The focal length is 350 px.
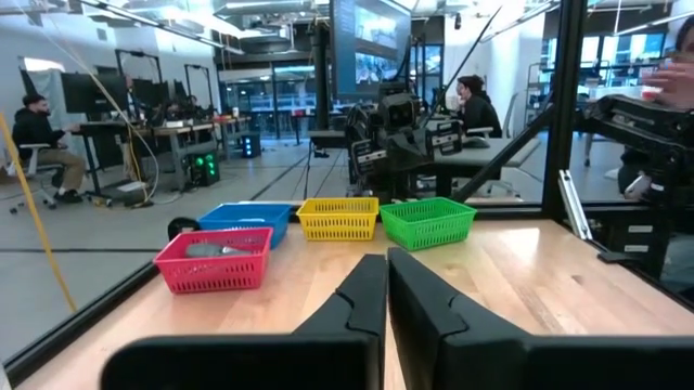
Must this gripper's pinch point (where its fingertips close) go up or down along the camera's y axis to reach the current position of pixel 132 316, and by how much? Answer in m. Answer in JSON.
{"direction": "down", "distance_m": 0.134}

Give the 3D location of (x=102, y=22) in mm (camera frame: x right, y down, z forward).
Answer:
(-2927, -2097, 4110)

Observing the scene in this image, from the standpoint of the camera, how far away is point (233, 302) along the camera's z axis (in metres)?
0.475

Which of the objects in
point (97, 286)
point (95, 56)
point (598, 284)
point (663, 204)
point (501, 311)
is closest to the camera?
point (501, 311)

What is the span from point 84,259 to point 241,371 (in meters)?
3.066

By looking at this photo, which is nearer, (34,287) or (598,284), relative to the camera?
(598,284)

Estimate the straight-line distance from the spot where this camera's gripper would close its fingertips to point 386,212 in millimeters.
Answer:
543

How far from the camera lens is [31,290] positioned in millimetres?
2117

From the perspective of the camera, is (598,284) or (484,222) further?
(484,222)

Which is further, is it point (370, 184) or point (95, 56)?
point (95, 56)

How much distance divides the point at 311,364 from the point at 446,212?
2.311 feet

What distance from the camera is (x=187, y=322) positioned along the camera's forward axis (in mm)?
435

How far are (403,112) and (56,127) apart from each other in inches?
171.23

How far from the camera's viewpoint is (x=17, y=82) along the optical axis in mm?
3560

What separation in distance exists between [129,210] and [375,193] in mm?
3536

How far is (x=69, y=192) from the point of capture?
3677 millimetres

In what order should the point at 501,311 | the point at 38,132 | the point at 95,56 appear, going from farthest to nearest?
the point at 95,56
the point at 38,132
the point at 501,311

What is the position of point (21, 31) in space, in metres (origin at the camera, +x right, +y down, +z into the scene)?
(-3.408, -1.737, 3.619)

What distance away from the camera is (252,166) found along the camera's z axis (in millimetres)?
4546

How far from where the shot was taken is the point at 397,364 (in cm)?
35.0

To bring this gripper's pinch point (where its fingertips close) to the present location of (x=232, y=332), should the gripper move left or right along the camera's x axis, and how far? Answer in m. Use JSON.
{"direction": "left", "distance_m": 0.149}

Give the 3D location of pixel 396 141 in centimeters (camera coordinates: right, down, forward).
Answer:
(7.4, -9.2, 55.8)

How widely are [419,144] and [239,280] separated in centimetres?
33.7

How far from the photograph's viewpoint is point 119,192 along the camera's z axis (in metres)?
3.679

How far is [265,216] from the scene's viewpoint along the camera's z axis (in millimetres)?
723

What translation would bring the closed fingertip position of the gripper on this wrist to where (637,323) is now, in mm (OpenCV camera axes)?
(316, 122, 285)

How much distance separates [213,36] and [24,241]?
306.6cm
